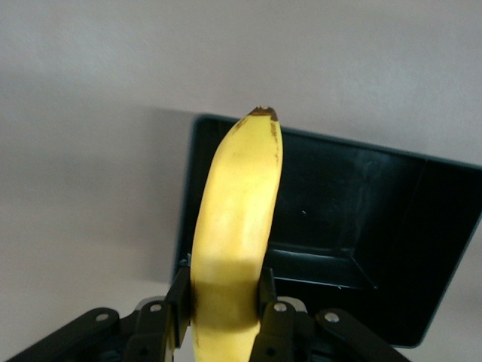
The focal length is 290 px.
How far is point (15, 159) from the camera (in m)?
0.367
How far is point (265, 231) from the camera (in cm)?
13.3
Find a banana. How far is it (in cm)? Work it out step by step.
Position in the image: (235, 218)
Edge pixels: (195, 229), (268, 239)
Size in the image = √((268 - 195)² + (239 - 229)²) = 74 px
True size ≈ 3.3 cm
Depth = focal length · true size / size in the image = 290 · 3.3 / 74 = 12.9 cm
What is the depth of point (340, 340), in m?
0.098
